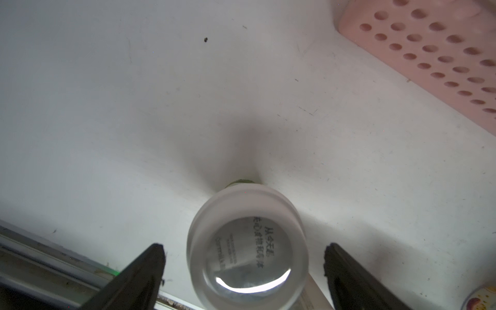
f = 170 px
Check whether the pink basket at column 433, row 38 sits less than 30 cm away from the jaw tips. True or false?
True.

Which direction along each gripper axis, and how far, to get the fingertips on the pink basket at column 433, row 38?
12.6 cm to the right, 9.9 cm up, 7.4 cm forward.

